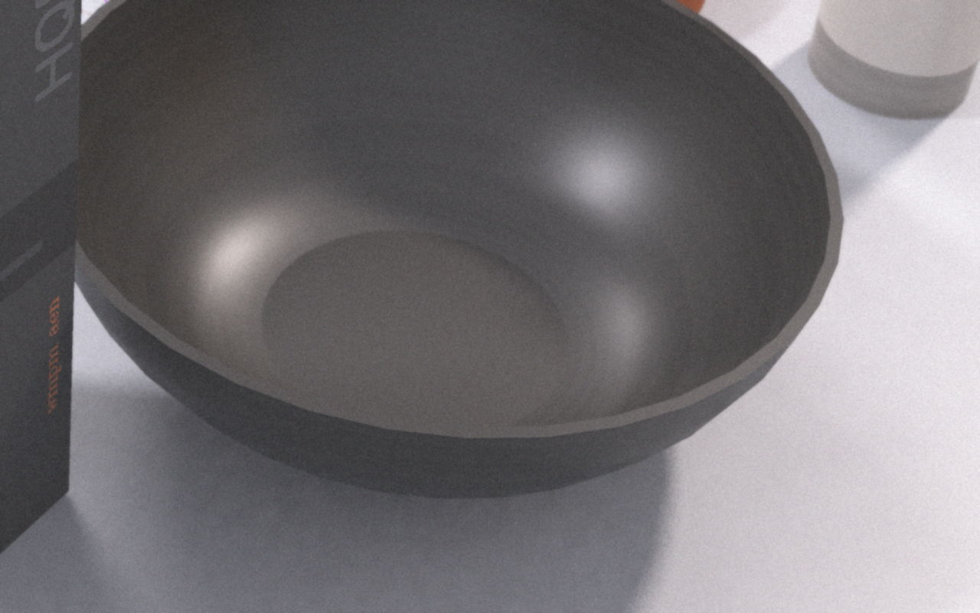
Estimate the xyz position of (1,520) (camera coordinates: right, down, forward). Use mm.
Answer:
(-100, 44, 487)

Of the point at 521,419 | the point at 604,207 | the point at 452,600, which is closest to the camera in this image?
the point at 452,600

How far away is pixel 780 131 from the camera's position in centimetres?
55.5

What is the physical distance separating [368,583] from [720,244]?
0.408 feet

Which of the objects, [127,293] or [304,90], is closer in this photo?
[127,293]

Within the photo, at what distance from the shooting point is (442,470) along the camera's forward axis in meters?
0.468

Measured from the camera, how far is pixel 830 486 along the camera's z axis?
0.543 meters

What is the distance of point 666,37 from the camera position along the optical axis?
58.1cm

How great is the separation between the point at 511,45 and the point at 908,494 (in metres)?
0.151

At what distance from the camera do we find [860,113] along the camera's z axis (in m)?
0.656

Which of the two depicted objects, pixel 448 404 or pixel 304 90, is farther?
pixel 304 90

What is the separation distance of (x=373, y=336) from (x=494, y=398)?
0.033 m

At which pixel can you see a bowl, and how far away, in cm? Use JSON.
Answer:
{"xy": [446, 228], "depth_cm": 58.7}

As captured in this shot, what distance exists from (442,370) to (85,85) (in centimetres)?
10.4

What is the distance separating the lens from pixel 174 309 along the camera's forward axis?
540 millimetres

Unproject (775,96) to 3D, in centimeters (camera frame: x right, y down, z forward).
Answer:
(6.7, -4.9, 55.8)

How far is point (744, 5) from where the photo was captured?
2.258 feet

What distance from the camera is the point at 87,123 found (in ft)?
1.766
